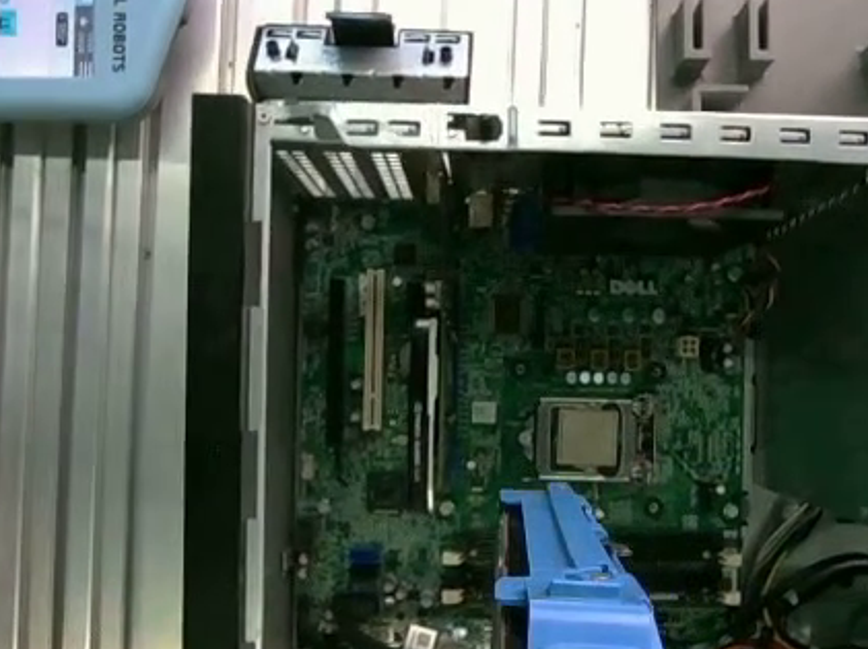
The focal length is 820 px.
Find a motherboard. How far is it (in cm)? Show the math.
Position in the image: (479, 363)
Edge pixels: (301, 414), (742, 421)
Size in the image = √((742 - 301)² + (421 - 414)²) = 441 px
Physical size ≈ 24.2 cm
Depth = focal length × physical size / size in the image = 820 × 24.2 / 441 = 45.0 cm
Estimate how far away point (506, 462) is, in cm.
44.5
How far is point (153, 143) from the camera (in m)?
0.457
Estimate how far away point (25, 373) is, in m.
0.452
